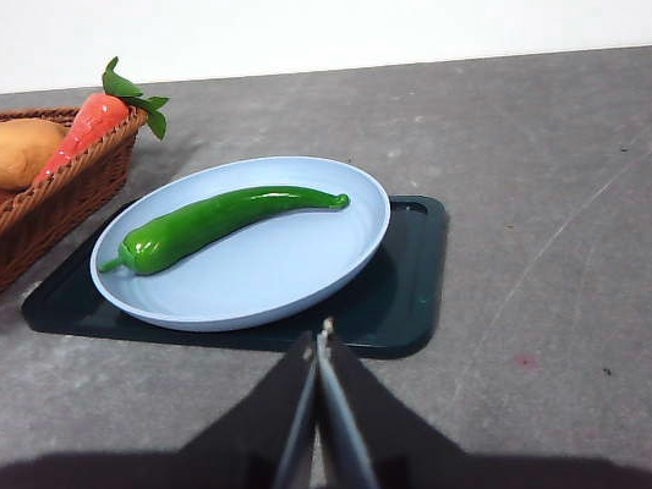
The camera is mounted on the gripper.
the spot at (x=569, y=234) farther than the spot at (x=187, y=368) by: 2.1 in
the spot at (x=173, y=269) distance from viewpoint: 14.7 in
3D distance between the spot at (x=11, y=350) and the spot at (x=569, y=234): 14.1 in
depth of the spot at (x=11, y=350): 13.3 in
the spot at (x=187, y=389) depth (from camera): 11.5 in
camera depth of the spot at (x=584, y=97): 21.0 in
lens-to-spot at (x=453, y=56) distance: 26.8 in
